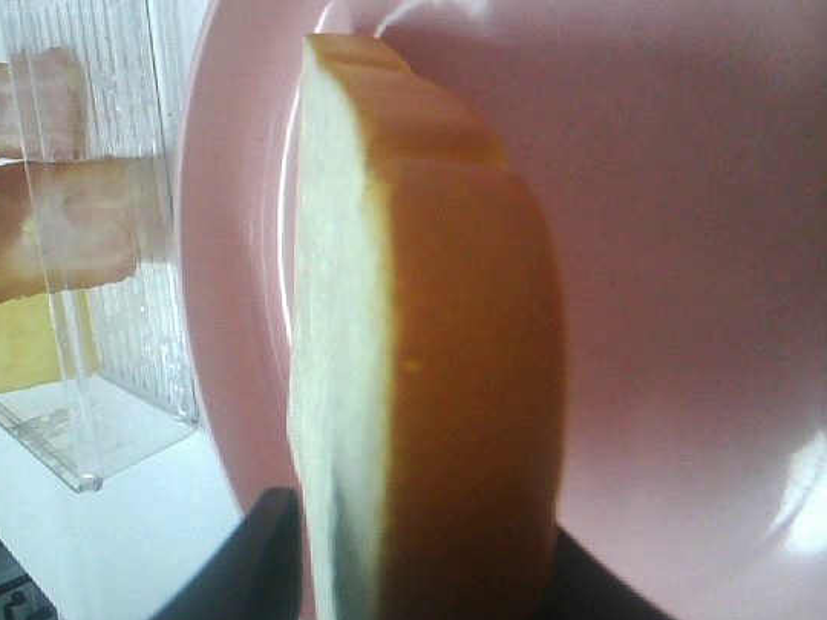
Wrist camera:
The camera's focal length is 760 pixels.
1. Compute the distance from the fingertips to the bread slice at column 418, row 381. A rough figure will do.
2 in
